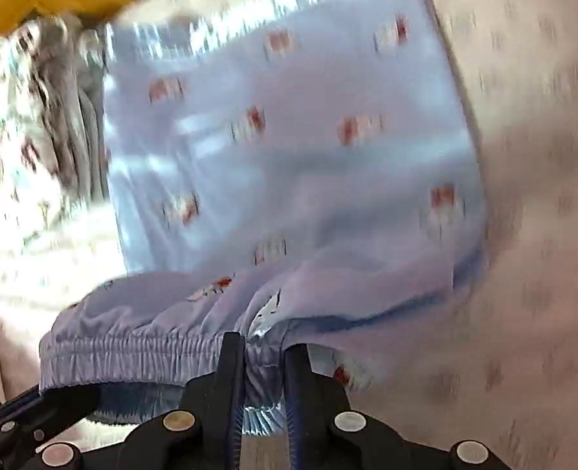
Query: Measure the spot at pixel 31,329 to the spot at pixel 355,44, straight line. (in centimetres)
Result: 42.2 cm
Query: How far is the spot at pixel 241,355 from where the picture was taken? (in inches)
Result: 4.5 in
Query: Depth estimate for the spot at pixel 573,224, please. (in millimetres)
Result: 195 mm
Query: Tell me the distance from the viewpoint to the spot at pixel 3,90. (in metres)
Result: 0.327 m
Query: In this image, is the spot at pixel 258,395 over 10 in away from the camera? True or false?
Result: false
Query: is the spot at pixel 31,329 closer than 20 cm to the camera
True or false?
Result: false
